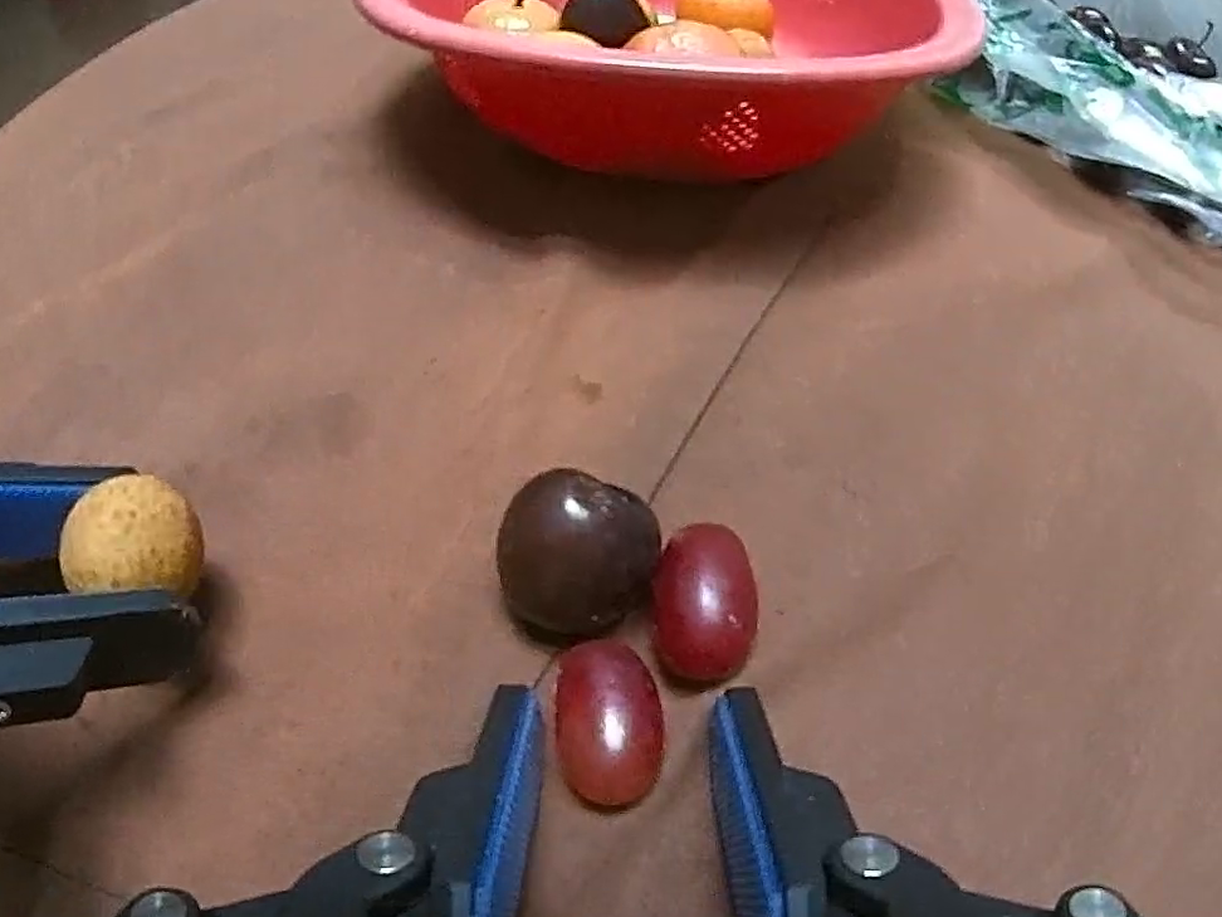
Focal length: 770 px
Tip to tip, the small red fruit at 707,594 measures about 27 millimeters.
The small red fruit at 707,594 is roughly 18 millimeters across.
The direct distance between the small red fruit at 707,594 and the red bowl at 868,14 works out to 231 millimeters.
